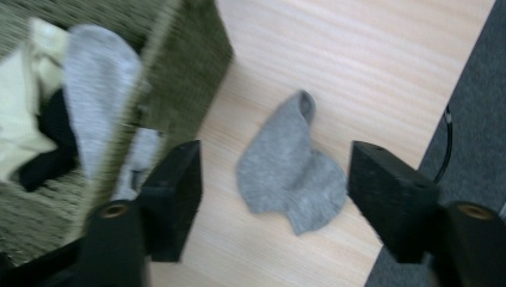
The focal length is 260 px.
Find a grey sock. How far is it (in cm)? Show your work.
Position in the image: (290, 178)
Opposite edges: (266, 122), (312, 230)
Span in the image = √((312 − 266)² + (230 − 122)²) = 117 px
Physical span ≈ 10.4 cm
Depth = focal length × physical span / span in the image = 260 × 10.4 / 117 = 23.1 cm
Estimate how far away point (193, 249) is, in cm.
24.4
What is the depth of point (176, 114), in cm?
17.4
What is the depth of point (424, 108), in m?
0.227
